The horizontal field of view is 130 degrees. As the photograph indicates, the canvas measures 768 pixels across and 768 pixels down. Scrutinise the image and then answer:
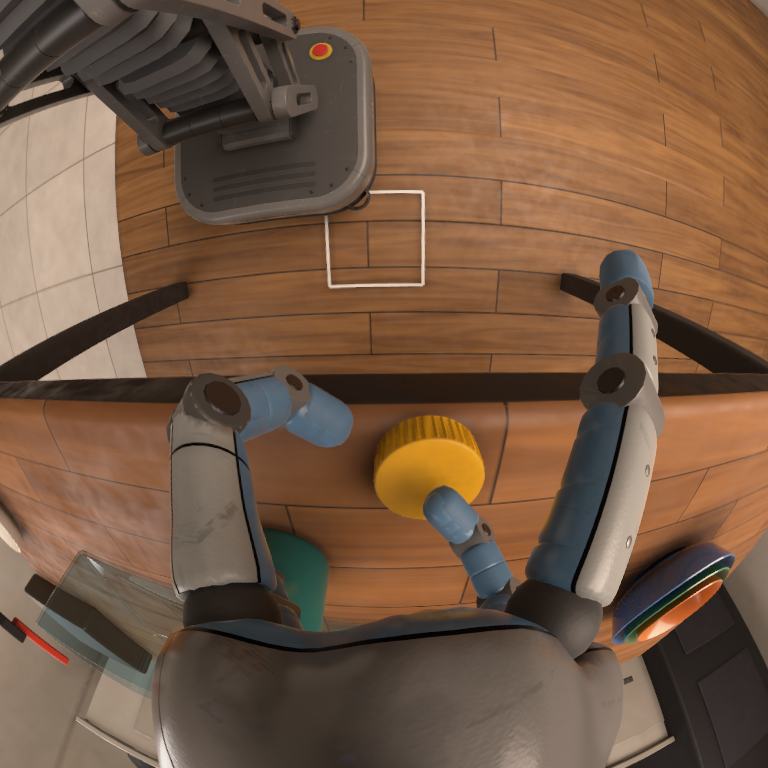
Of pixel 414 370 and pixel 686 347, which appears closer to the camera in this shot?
pixel 686 347

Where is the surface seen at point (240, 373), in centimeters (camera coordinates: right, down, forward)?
(-47.2, -3.5, 104.2)

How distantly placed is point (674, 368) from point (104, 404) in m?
1.583

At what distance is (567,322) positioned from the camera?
947mm

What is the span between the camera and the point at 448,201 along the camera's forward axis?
808 millimetres

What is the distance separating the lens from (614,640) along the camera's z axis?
21.1cm

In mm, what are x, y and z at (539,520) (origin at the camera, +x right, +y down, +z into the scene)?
(93, 82, 177)

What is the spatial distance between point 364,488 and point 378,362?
86.4 cm

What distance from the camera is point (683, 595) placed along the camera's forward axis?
6.57 inches

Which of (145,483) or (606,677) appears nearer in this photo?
(606,677)

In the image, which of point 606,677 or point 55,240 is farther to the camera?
point 55,240

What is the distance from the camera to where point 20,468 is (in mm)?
184

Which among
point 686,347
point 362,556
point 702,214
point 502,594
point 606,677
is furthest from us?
point 702,214

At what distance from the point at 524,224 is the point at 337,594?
3.154 feet

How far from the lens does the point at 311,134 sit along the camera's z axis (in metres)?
0.535

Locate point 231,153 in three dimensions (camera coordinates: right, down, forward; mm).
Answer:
(-321, -486, 545)

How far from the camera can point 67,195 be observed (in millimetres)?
719

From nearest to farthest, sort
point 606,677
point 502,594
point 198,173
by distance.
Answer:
1. point 606,677
2. point 502,594
3. point 198,173

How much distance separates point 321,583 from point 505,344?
0.944 metres

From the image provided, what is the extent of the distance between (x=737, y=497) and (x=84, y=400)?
553mm

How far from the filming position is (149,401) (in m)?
0.155

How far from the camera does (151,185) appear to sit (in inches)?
29.76

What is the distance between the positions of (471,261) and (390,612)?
0.871m
